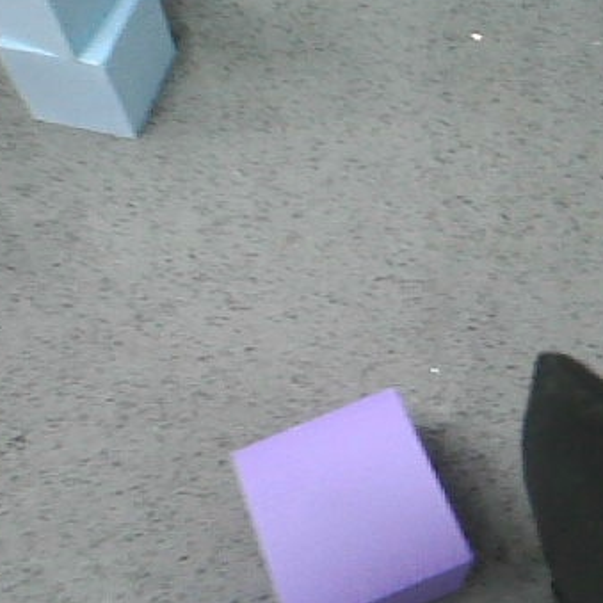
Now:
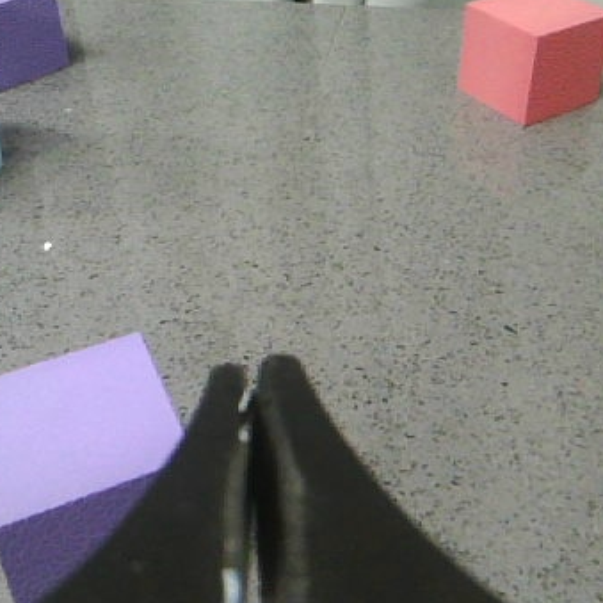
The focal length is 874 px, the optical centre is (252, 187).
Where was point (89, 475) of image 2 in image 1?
[374, 573]
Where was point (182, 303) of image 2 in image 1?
[394, 254]
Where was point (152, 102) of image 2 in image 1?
out of view
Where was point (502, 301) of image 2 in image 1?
out of view
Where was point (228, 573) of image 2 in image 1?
on the gripper
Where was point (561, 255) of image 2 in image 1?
out of view
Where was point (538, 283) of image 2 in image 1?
out of view
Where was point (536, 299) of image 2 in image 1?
out of view
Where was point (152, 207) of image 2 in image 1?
[344, 115]
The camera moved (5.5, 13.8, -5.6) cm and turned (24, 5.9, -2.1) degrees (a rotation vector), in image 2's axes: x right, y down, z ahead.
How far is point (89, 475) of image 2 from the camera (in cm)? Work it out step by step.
Match in image 1: (374, 573)
Lens distortion: small
Corrected for the turn = (374, 573) rotated by (-24, -5.9, 2.1) degrees = (282, 1148)
Parallax in y = 1148 − 475 = 673 px
Pixels from centre = 1148 − 187 = 961 px
Depth = (focal length × move down − pixels from centre × move ahead) / parallax = (874 × 13.8 − 961 × (-5.6)) / 673 = (12061.2 − (-5381.6)) / 673 = 17442.8 / 673 = 25.9 cm
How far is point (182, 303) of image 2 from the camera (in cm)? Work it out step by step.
Match in image 1: (394, 254)
Lens distortion: small
Corrected for the turn = (394, 254) rotated by (-24, -5.9, 2.1) degrees = (304, 660)
Parallax in y = 660 − 303 = 357 px
Pixels from centre = 660 − 187 = 473 px
Depth = (focal length × move down − pixels from centre × move ahead) / parallax = (874 × 13.8 − 473 × (-5.6)) / 357 = (12061.2 − (-2648.8)) / 357 = 14710 / 357 = 41.2 cm
